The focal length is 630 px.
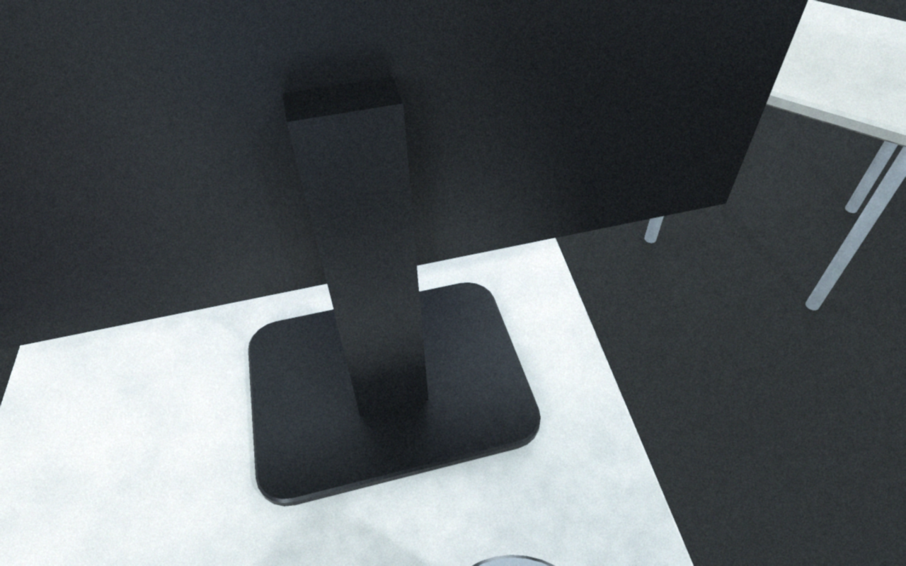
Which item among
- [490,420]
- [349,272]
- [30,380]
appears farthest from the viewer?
[30,380]

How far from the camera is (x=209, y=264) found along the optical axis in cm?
37.9

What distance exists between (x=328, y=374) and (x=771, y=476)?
3.152 ft

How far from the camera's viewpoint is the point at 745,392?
4.139 feet

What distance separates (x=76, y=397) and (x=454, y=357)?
31.3 cm

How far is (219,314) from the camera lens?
0.579 m

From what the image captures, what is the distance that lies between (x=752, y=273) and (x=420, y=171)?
131.4cm

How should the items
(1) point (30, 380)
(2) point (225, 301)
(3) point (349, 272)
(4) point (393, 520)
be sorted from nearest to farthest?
(3) point (349, 272) → (2) point (225, 301) → (4) point (393, 520) → (1) point (30, 380)

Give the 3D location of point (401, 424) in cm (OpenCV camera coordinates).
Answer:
(-4.0, 11.0, 49.0)

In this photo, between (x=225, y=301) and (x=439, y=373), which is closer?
(x=225, y=301)

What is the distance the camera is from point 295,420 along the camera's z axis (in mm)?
494

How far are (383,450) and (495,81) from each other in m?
0.281

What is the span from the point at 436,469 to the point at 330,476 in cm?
7.8

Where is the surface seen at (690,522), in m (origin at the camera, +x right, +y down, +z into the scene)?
(0.409, 0.413, 1.093)

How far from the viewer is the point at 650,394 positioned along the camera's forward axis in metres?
1.262

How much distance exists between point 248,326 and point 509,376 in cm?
23.8

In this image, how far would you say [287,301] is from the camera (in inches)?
23.14

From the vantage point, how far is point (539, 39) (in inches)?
12.82

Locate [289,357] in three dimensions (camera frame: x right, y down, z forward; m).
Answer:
(-0.137, 0.063, 0.534)

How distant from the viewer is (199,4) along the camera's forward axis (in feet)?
0.892

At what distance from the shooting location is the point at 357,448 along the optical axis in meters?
0.477

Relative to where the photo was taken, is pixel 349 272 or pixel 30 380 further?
pixel 30 380

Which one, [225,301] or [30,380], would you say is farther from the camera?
[30,380]
